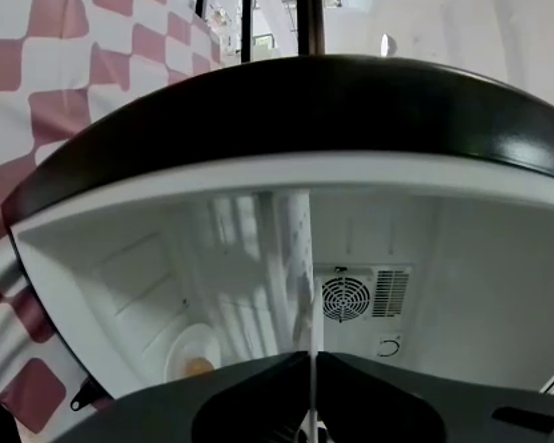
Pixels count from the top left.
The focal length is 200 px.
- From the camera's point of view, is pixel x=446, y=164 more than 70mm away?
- No.
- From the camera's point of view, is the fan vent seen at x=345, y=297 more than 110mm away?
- Yes.
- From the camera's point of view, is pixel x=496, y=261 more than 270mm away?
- No.
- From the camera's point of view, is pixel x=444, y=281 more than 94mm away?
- Yes.
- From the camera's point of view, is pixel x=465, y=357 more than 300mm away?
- No.
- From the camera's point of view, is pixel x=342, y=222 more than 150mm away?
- Yes.
